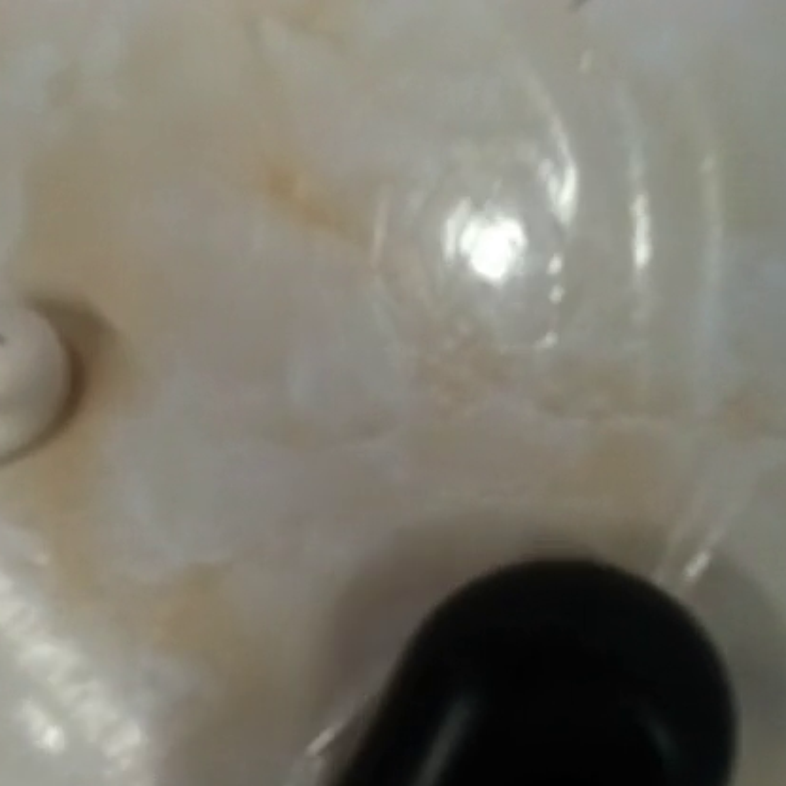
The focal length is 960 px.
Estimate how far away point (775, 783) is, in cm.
10.9
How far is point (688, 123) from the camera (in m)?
0.112
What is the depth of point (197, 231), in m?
0.124
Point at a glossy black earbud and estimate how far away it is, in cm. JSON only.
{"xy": [541, 764], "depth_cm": 9.2}
